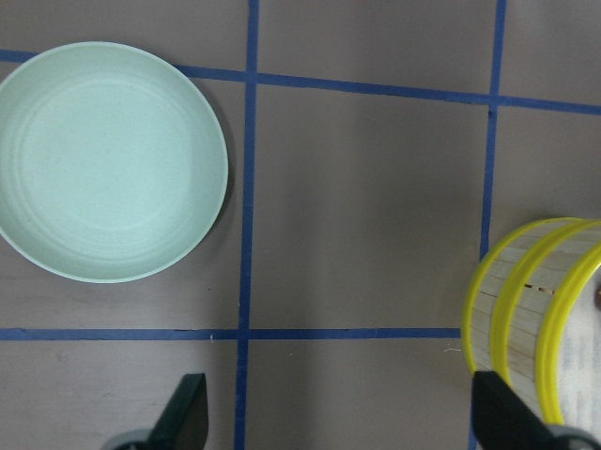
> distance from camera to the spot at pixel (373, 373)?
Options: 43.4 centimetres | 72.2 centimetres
43.4 centimetres
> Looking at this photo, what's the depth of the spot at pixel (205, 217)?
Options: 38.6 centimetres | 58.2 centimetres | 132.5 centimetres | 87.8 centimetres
38.6 centimetres
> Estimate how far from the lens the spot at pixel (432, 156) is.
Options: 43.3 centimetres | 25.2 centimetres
43.3 centimetres
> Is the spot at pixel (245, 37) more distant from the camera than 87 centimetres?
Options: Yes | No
No
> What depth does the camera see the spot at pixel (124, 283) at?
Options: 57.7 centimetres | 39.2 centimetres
39.2 centimetres
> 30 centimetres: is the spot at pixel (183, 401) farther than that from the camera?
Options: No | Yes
No
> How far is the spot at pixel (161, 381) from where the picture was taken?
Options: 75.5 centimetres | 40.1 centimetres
40.1 centimetres
